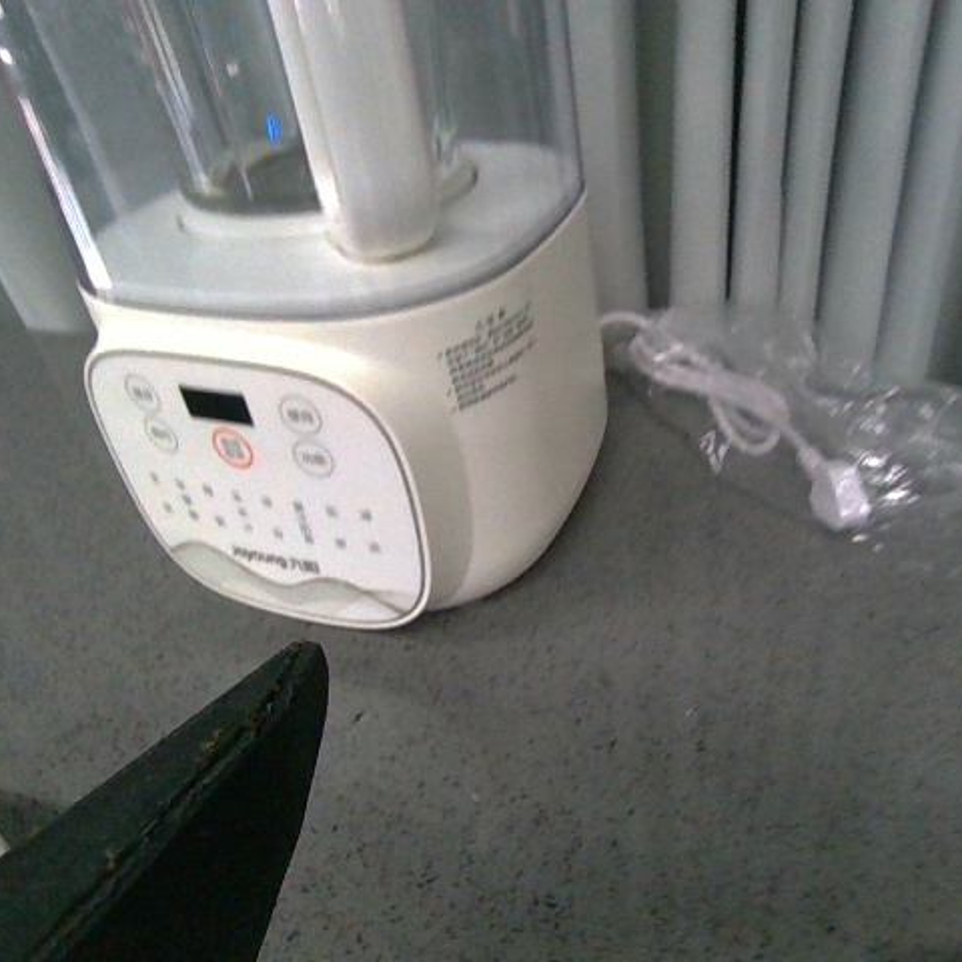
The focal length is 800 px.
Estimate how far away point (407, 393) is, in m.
0.28
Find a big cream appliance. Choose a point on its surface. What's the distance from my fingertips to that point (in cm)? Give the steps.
Where the fingertips would meet: pixel (635, 669), depth ~ 10.0 cm
Big cream appliance: pixel (319, 195), depth ~ 28.2 cm
Ahead = object depth - fingertip depth = 28.2 - 10.0 = 18.2 cm
Right of the fingertips ~ -9.8 cm
Down from the fingertips ~ -12.8 cm
Straight-line distance = sqrt(ahead**2 + right**2 + down**2) = sqrt(18.2**2 + (-9.8)**2 + (-12.8)**2) = 24.3 cm
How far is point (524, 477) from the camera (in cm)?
33.6
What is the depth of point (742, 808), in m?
0.29
